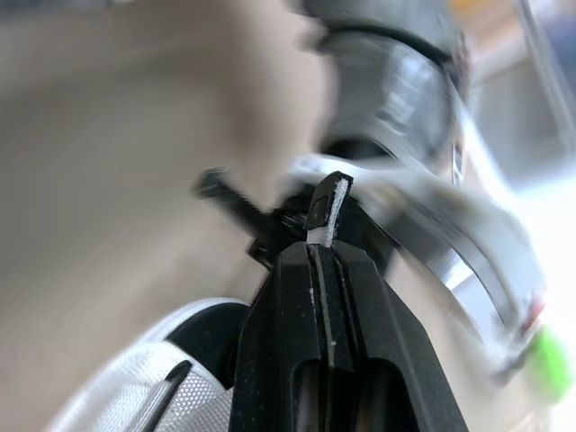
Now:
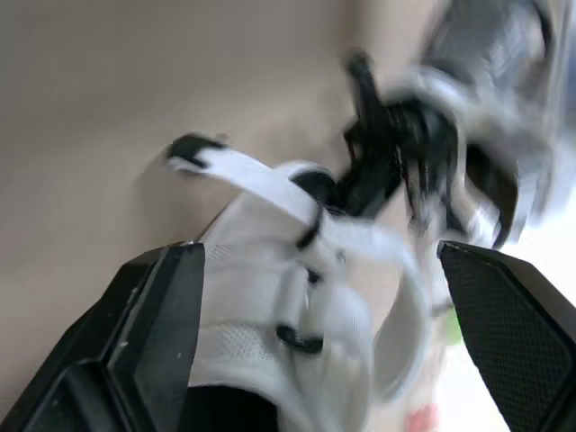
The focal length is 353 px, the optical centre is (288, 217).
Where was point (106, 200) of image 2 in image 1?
out of view
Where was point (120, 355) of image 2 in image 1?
on the gripper
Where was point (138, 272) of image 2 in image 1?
on the gripper
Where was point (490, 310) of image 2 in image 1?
on the gripper
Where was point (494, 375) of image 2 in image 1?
on the gripper
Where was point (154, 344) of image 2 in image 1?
on the gripper
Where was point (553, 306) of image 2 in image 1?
on the gripper
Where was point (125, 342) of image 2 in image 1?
on the gripper
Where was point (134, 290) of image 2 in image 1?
on the gripper
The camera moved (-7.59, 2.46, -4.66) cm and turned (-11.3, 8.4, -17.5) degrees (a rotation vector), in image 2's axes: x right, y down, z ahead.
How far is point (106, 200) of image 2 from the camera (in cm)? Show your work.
Same point in image 1: out of view, so can't triangulate
Estimated depth ≈ 12.6 cm
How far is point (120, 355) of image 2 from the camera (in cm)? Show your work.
Same point in image 1: it moves with the camera, so can't triangulate
Estimated depth ≈ 5.6 cm
